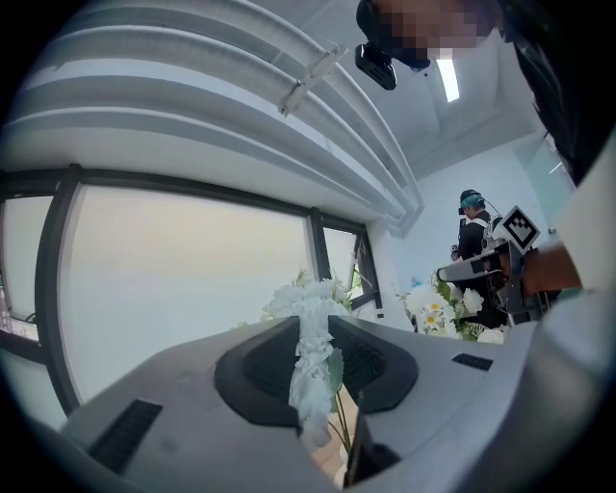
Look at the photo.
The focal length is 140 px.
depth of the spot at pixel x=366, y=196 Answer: Roughly 4.7 feet.
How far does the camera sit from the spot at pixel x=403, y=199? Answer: Roughly 5.5 feet.
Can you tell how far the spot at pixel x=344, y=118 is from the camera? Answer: Roughly 4.7 feet.
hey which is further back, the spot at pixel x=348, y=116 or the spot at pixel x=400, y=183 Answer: The spot at pixel x=400, y=183.
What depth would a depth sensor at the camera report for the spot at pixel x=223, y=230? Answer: Roughly 2.5 feet.
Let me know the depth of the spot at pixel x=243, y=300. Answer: Roughly 2.4 feet.
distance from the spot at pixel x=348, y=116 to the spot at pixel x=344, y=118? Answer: Roughly 0.2 feet.
